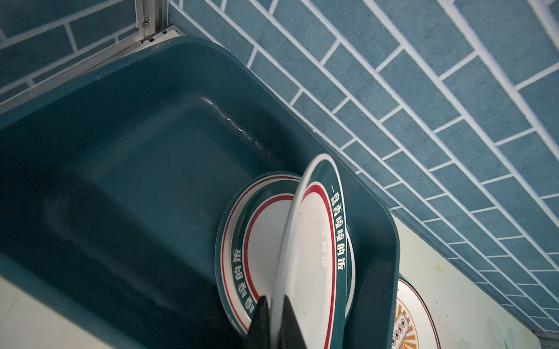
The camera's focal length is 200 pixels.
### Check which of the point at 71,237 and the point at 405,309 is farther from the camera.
point at 405,309

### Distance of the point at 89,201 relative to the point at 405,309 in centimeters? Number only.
45.3

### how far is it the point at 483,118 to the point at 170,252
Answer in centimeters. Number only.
40.8

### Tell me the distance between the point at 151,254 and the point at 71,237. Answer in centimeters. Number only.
6.3

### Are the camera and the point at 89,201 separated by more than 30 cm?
No.

